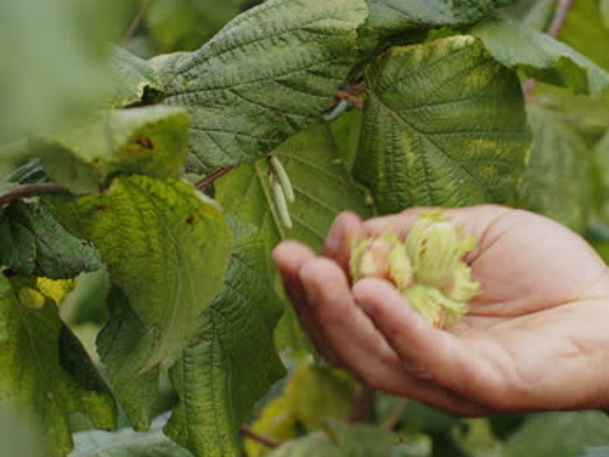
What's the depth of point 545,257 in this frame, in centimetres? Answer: ~55.9 centimetres
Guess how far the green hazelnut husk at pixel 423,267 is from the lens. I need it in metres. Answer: ~0.533 metres
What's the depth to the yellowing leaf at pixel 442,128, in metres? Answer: ~0.621 metres
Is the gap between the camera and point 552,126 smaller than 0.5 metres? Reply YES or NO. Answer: NO
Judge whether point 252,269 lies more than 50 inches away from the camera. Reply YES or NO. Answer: NO
